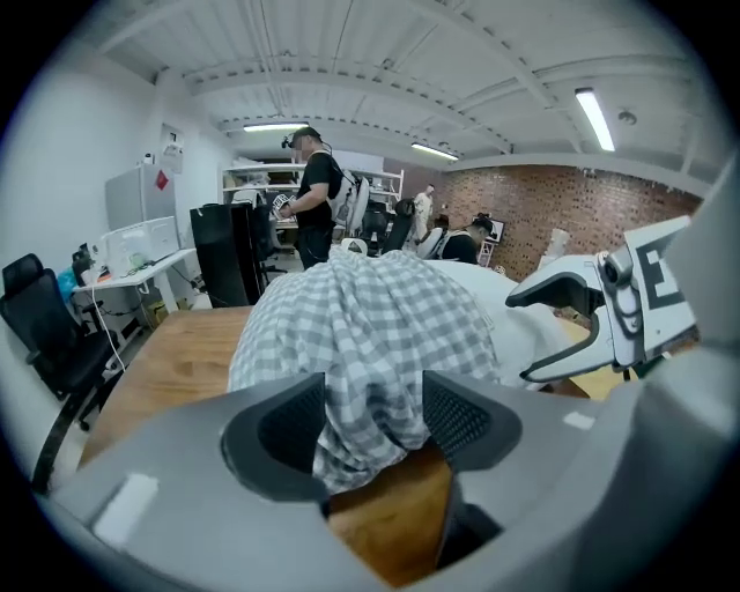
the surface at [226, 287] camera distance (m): 1.171
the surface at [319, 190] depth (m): 1.032
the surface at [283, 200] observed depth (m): 1.054
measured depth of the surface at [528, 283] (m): 0.178
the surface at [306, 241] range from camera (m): 1.217
